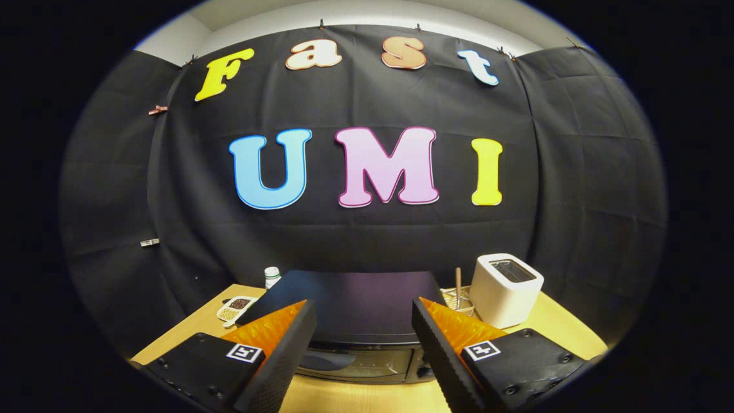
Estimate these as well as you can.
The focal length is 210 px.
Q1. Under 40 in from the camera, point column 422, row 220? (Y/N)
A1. Y

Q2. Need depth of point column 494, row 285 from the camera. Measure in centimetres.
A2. 40.4 cm

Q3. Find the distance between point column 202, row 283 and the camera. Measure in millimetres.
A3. 671 mm

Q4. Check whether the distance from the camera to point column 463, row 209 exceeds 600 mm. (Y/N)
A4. Y

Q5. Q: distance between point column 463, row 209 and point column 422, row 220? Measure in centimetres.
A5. 18.3 cm

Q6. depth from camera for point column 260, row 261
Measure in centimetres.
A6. 74.2 cm

